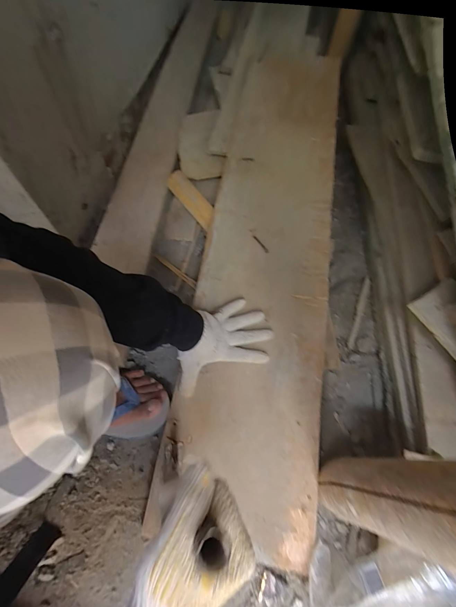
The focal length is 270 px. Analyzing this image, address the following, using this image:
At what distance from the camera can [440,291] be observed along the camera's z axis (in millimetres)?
433

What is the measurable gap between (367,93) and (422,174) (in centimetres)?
39.4

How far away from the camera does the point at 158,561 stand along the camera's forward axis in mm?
168

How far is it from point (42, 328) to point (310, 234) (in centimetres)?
50.7

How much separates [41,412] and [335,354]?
1.591ft

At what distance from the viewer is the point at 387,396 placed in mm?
479

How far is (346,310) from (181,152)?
0.556 metres

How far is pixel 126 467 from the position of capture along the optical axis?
0.440 m

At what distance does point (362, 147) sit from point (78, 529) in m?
0.955

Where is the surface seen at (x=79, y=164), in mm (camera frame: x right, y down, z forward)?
(-308, -287, 556)

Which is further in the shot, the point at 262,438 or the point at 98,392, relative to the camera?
the point at 262,438

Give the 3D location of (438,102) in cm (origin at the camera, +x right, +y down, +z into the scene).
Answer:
(31.6, -30.2, 40.4)

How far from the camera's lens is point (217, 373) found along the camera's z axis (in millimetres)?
465

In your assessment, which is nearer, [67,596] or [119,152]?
[67,596]

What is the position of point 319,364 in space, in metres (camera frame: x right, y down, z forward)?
(0.159, 0.106, 0.469)

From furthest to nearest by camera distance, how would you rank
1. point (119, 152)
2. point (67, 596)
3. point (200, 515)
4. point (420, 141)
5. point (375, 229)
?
point (119, 152) → point (375, 229) → point (420, 141) → point (67, 596) → point (200, 515)

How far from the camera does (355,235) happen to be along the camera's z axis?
65.5cm

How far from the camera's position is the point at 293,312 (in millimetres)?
492

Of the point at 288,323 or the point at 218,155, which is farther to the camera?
the point at 218,155

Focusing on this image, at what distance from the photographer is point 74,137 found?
1.935 ft

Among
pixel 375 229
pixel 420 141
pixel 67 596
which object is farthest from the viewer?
pixel 375 229

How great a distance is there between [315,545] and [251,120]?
31.95 inches

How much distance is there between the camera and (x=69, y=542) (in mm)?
396
